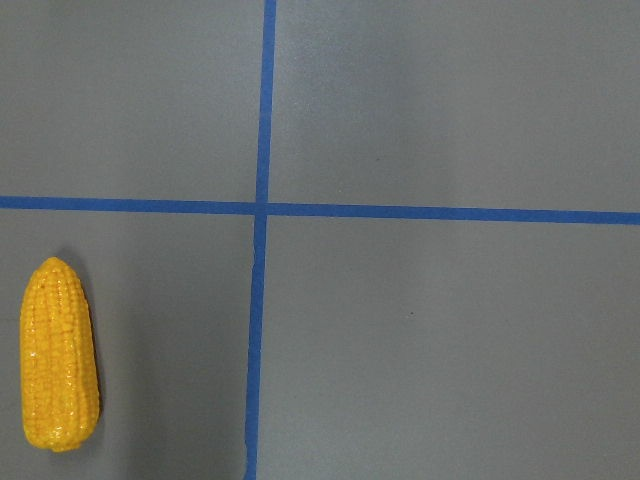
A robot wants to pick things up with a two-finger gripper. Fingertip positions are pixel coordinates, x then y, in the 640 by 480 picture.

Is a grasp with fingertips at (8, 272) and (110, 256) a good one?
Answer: No

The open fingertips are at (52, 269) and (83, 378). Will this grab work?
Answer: No

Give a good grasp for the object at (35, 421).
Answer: [[15, 363], [121, 348]]

